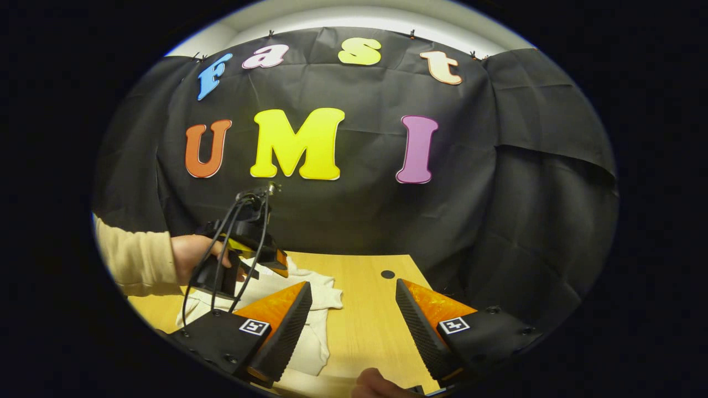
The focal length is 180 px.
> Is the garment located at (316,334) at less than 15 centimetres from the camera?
No.
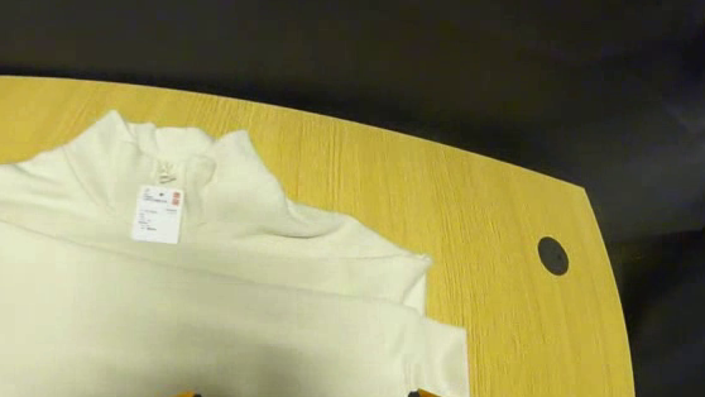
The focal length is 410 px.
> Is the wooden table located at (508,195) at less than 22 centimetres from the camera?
No.
